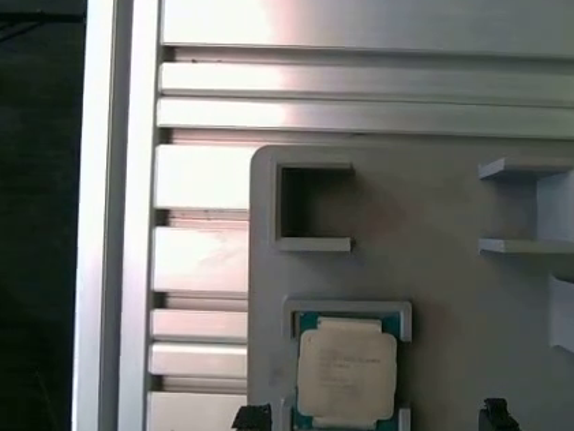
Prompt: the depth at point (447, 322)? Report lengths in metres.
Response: 0.247 m.

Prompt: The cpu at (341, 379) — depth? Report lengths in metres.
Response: 0.237 m.

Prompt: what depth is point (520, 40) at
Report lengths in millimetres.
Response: 251 mm.

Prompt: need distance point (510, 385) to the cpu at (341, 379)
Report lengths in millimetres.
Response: 81 mm.

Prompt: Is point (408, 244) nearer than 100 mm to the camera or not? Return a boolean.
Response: False

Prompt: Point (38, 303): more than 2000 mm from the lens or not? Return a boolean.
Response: False

